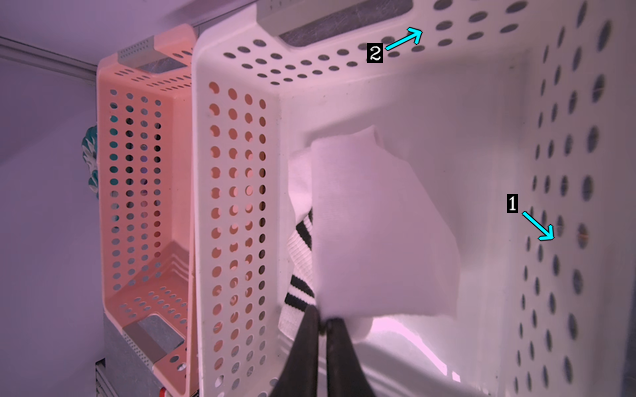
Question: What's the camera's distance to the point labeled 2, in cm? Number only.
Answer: 11.7

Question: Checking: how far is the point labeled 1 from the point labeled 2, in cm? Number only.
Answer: 11.2

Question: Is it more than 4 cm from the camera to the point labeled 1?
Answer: yes

